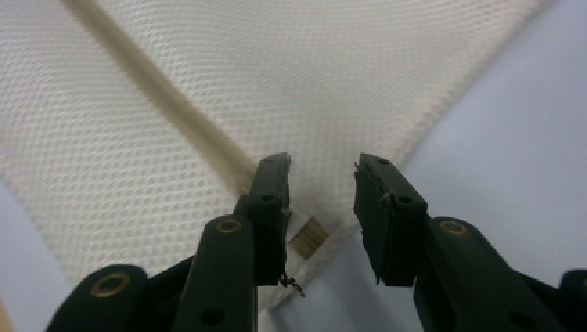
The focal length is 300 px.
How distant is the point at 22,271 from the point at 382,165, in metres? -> The distance separating the point at 382,165 and the point at 22,271 is roughly 0.15 m.
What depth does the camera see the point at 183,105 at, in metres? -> From the lens, the point at 183,105 is about 0.15 m away.
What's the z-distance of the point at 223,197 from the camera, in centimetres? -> Measured from the camera, the point at 223,197 is 11 cm away.
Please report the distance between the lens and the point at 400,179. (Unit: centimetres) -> Measured from the camera, the point at 400,179 is 8 cm away.
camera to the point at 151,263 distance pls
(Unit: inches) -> Along the camera's viewing axis, the point at 151,263 is 4 in out.
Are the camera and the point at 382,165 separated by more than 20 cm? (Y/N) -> N
